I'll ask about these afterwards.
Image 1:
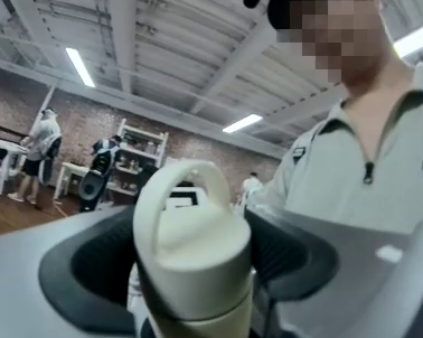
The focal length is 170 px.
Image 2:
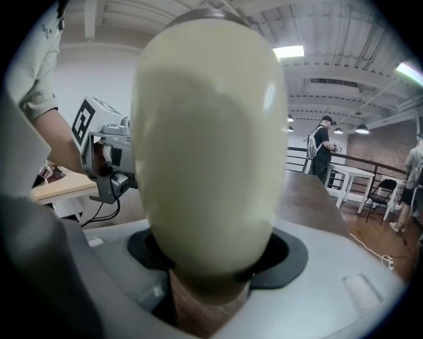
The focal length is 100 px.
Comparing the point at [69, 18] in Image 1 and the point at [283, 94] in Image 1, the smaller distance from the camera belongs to the point at [69, 18] in Image 1.
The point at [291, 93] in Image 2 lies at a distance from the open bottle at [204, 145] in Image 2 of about 450 cm.
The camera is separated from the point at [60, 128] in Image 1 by 284 cm.
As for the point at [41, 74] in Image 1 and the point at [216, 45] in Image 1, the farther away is the point at [41, 74] in Image 1.
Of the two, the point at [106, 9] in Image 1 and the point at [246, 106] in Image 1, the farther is the point at [246, 106] in Image 1.
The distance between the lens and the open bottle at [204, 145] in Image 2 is 4 cm.
